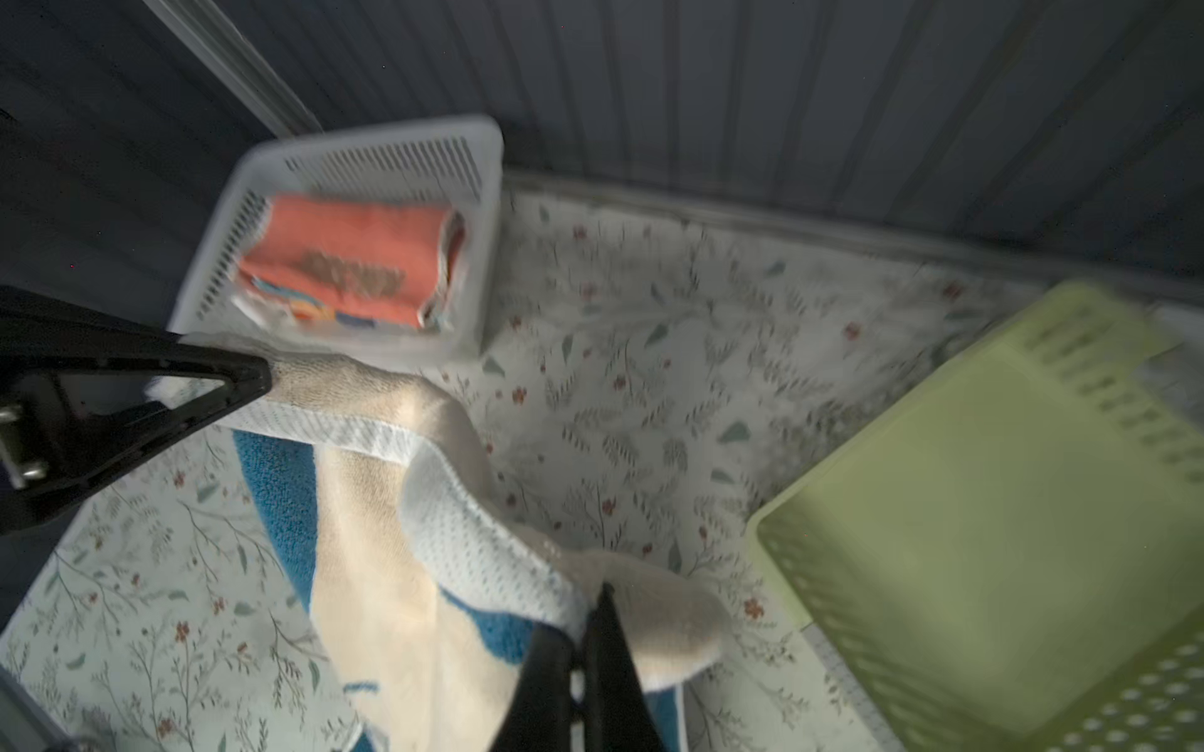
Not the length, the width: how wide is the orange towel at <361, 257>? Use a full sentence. In reality, the orange towel at <361, 257> is 12.7 centimetres wide.
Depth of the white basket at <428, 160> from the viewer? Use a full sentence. The white basket at <428, 160> is at a depth of 49.8 centimetres.
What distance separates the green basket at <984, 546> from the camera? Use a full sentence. In this image, the depth of the green basket at <984, 546> is roughly 31.6 centimetres.
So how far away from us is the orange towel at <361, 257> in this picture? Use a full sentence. The z-distance from the camera to the orange towel at <361, 257> is 47.6 centimetres.
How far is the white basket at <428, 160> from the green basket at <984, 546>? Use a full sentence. Taking depth into account, the white basket at <428, 160> and the green basket at <984, 546> are 62.6 centimetres apart.
